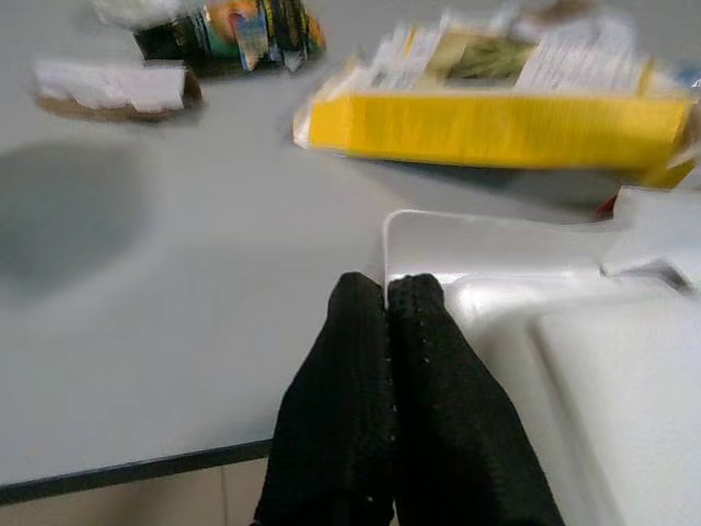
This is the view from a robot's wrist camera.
Query: Which one is more distant from the lens: the spot at pixel (286, 90) or the spot at pixel (299, 156)?
Result: The spot at pixel (286, 90)
Query: In this picture, how far from the camera is the yellow box @ (494, 126) (centimetres)?
Result: Approximately 19.3 cm
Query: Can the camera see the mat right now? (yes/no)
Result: No
